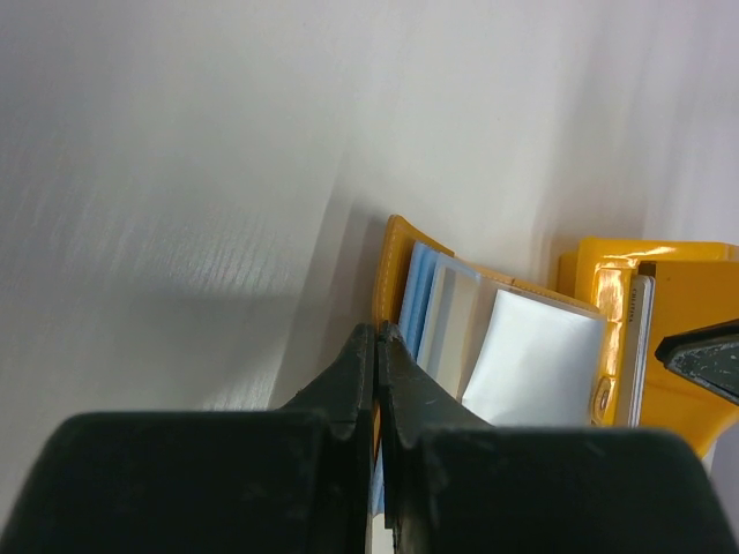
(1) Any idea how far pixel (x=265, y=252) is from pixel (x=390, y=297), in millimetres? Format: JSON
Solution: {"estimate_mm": 46}
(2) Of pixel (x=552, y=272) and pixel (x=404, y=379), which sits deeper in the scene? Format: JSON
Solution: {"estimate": "pixel (x=552, y=272)"}
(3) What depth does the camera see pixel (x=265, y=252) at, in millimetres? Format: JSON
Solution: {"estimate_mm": 144}
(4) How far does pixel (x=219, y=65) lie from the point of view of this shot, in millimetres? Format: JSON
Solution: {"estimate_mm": 128}
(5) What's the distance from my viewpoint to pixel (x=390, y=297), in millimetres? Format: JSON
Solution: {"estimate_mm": 160}
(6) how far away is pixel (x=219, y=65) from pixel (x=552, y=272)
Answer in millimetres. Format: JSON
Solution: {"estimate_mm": 215}
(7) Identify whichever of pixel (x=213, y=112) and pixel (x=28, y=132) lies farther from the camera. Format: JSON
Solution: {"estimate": "pixel (x=213, y=112)"}
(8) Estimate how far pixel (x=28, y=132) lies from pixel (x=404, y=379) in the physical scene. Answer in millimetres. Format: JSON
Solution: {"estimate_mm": 102}
